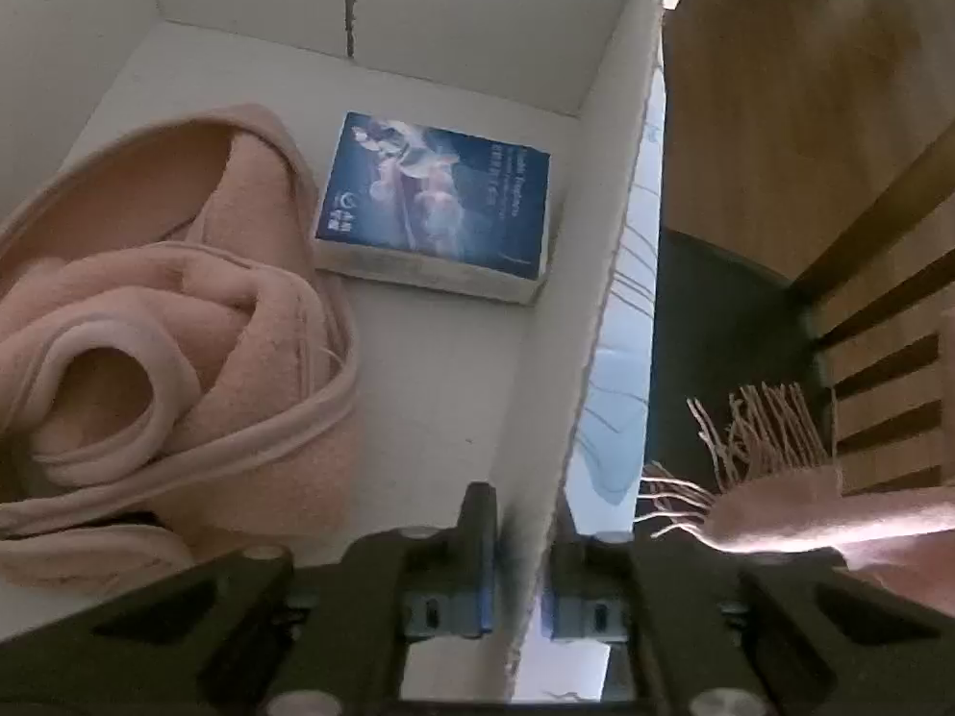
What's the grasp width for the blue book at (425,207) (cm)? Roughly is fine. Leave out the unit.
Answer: 7
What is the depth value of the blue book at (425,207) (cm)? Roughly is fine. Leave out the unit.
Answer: 22
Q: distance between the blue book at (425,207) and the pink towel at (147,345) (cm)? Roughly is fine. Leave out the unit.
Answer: 10
